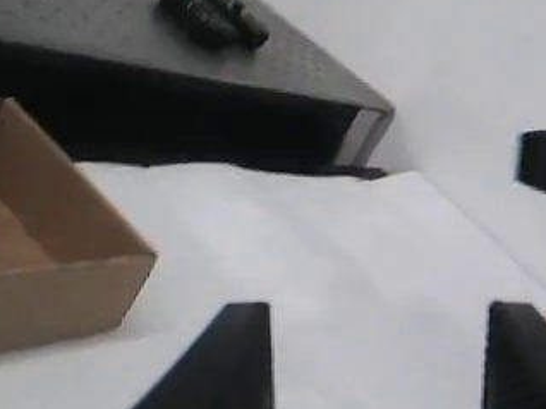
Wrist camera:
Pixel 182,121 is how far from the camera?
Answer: 0.711 meters
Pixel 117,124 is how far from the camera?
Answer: 0.669 meters
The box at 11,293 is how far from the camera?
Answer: 0.376 meters
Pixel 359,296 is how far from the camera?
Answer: 0.613 meters
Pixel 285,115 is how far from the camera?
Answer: 0.796 meters
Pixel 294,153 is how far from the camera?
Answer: 0.841 meters
